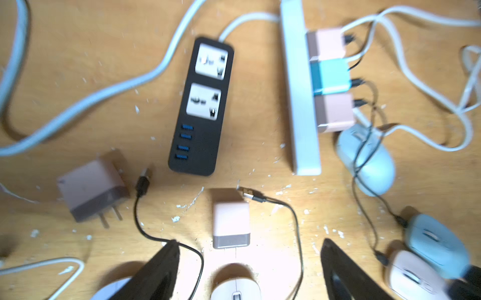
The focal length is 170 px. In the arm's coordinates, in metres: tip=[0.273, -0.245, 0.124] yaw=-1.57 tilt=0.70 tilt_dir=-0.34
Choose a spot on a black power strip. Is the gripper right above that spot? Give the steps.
Black power strip: at (193, 156)
Spot straight below the gripper: (224, 217)
Gap right in the image: about -0.035 m
Gap up in the image: about 0.060 m
Image right, in the arm's axes = (cos(yaw), sin(yaw)) = (cos(-1.57), sin(-1.57)) = (0.001, -1.000)
Image up, in the arm's axes = (-sin(yaw), cos(yaw)) = (1.000, 0.001)
Move = gap right * image right + gap up * image up = -0.035 * (0.001, -1.000) + 0.060 * (1.000, 0.001) = (0.060, 0.035) m
Goal = tip + move = (0.273, -0.245) + (0.060, 0.035) = (0.333, -0.210) m
Distance to move = sqrt(0.060^2 + 0.035^2) = 0.069 m
Lined up (within 0.02 m)? 0.069 >= 0.02, so no
